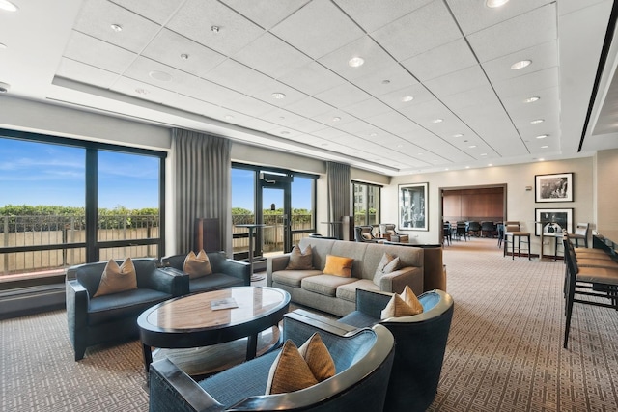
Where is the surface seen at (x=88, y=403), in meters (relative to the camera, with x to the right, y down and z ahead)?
(-1.55, 1.39, 2.05)

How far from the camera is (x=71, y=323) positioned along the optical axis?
106 inches

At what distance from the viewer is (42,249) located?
4121 millimetres

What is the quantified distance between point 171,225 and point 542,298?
605cm

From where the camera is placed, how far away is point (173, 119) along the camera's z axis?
4.50m

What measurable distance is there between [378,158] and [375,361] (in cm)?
758

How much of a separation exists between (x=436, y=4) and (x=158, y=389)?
2.90 metres

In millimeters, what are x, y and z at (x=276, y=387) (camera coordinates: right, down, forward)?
(-114, 640, 1029)

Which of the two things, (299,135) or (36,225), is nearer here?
(36,225)

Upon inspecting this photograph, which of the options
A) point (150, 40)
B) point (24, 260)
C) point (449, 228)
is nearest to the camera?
point (150, 40)

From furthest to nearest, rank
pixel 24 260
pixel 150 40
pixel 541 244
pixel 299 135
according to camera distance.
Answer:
pixel 541 244, pixel 299 135, pixel 24 260, pixel 150 40

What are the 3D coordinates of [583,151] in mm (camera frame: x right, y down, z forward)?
(6730, -1348, 7152)

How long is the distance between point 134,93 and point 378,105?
3.21 meters

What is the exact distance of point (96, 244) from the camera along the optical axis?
451 centimetres

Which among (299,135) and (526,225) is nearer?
(299,135)

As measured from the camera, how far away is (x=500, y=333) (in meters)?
3.18

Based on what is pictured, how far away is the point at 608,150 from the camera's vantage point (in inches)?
266

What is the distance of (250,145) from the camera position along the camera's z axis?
629 centimetres

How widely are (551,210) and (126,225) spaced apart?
34.4ft

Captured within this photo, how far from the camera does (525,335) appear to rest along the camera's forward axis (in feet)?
10.3

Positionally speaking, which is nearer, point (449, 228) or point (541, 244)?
point (541, 244)

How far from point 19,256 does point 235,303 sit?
3457 mm

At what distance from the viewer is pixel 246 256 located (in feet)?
21.3
